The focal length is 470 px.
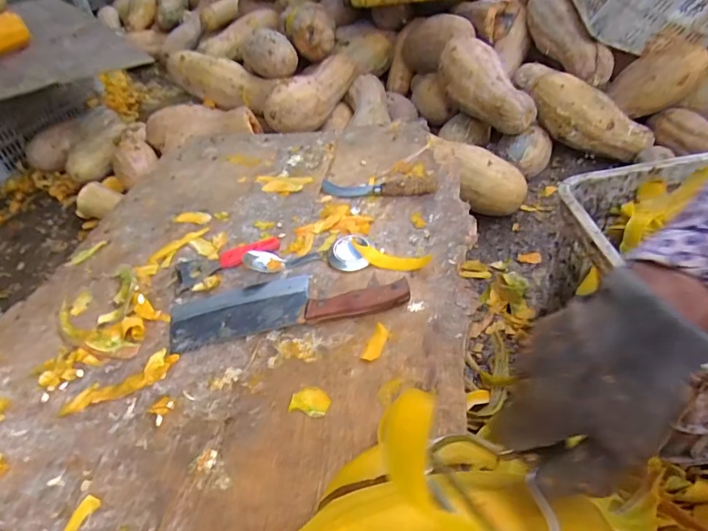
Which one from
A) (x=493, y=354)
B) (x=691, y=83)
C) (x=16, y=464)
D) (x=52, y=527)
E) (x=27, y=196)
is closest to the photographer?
(x=52, y=527)

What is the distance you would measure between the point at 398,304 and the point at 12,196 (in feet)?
3.813

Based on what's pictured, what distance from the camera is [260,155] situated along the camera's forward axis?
806 mm

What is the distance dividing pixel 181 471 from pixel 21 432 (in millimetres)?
184

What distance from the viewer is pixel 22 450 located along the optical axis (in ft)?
1.538

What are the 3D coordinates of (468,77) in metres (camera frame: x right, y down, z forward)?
(0.239, -0.392, 0.982)

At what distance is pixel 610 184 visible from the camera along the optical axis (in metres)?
0.637

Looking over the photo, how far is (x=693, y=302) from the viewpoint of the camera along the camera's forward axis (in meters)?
0.226

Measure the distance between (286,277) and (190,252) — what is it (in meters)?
0.159

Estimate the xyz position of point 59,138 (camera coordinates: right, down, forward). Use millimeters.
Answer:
(-741, -320, 1188)

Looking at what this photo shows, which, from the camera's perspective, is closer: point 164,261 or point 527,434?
point 527,434

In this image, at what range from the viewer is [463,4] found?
3.626ft

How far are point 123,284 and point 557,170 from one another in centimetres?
87.4

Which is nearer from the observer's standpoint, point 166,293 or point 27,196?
point 166,293

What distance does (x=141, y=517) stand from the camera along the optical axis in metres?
0.413

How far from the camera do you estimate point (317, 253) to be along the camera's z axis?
2.066 ft

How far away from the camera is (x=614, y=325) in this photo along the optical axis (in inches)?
9.31

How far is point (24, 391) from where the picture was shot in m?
0.514

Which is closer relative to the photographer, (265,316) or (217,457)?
(217,457)

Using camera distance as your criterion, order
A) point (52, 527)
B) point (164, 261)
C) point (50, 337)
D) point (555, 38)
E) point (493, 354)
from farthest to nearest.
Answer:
1. point (555, 38)
2. point (493, 354)
3. point (164, 261)
4. point (50, 337)
5. point (52, 527)

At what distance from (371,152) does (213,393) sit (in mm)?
446

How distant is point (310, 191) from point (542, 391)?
536 mm

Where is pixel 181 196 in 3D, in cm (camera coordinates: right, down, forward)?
(-27.6, -11.1, 75.5)
